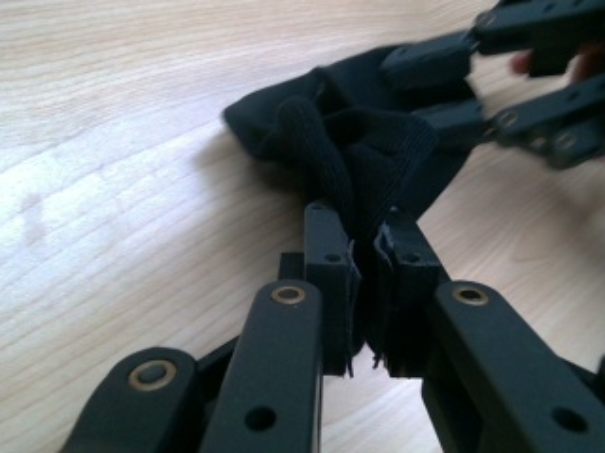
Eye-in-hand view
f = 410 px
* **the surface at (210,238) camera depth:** 15.5 centimetres
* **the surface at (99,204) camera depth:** 14.0 centimetres
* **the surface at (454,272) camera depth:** 20.5 centimetres
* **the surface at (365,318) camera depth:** 9.6 centimetres
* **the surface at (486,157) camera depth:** 23.1 centimetres
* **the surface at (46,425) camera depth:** 12.3 centimetres
